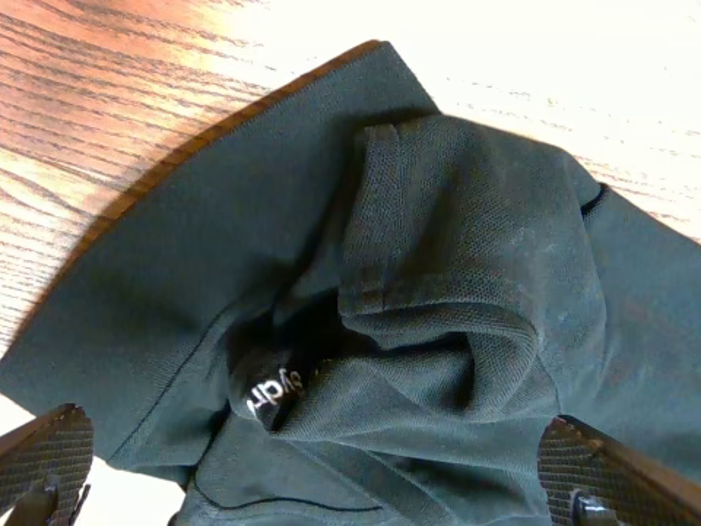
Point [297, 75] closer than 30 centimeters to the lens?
Yes.

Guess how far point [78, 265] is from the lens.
Looks like 15.3 centimeters.

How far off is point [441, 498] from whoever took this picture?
Point [441, 498] sits about 20.1 centimeters away.

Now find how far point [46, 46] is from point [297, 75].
About 7.6 centimeters apart.

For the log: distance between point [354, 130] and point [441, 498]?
Approximately 15.4 centimeters.

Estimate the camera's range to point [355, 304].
Looks like 13.0 centimeters.

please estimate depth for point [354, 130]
About 15.2 centimeters.

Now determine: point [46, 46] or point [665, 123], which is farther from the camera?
point [665, 123]

